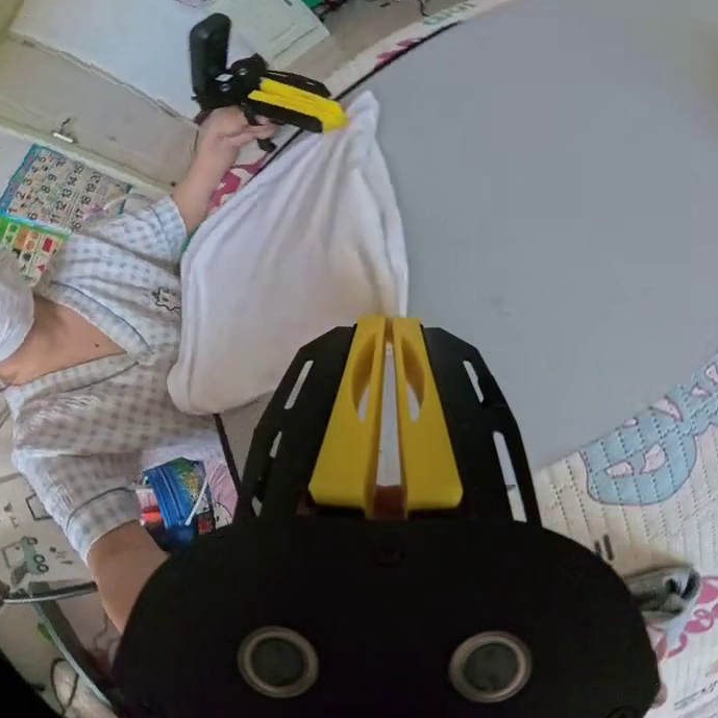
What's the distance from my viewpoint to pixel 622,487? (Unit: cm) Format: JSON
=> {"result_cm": 15.3}
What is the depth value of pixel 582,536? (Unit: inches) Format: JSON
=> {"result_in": 6.6}
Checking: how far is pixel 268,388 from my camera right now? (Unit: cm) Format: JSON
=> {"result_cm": 32.7}
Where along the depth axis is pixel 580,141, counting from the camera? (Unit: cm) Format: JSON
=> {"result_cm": 15.6}
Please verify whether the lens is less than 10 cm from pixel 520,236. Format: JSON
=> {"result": false}
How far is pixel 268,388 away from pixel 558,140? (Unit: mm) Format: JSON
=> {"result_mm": 384}
